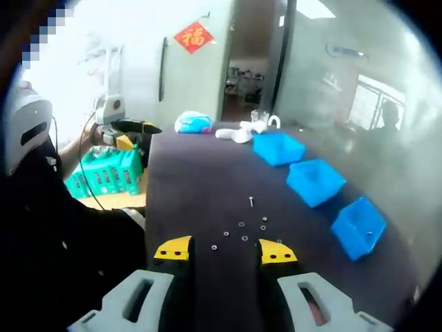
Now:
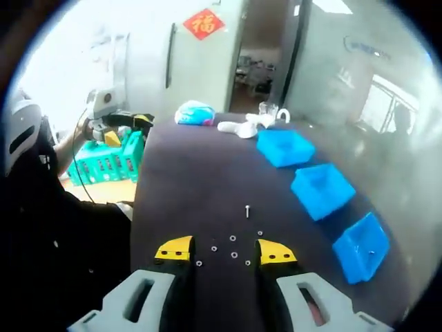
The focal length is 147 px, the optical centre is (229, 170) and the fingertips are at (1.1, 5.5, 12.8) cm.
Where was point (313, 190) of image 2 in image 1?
[307, 181]
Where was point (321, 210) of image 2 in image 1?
[316, 198]
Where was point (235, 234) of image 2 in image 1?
[236, 230]
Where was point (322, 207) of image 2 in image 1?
[317, 196]
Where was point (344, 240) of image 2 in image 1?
[341, 221]
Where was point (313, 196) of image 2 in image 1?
[307, 186]
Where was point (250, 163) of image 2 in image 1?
[248, 164]
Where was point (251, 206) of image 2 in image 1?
[254, 198]
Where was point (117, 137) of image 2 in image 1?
[129, 141]
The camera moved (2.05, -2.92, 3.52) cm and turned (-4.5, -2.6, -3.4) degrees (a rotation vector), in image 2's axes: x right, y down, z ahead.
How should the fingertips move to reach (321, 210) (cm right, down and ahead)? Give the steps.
In image 1: (316, 198)
Lens distortion: too large to triangulate
Depth ≈ 24.8 cm
Right of the camera ≈ 18.8 cm
Down from the camera ≈ 8.1 cm
From the fingertips = (right, down, depth) − fingertips = (18.8, 8.1, 24.8) − (1.1, 5.5, 12.8) = (17.7, 2.6, 12.0) cm
If I closed now, would that point be between the fingertips? no
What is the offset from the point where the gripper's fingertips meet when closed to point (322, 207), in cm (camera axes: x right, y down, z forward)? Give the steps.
In image 1: (317, 196)
Lens distortion: too large to triangulate
Depth ≈ 24.6 cm
Right of the camera ≈ 18.7 cm
Down from the camera ≈ 7.4 cm
From the fingertips = (right, down, depth) − fingertips = (18.7, 7.4, 24.6) − (1.1, 5.5, 12.8) = (17.6, 1.9, 11.8) cm
If I closed now, would that point be between the fingertips? no
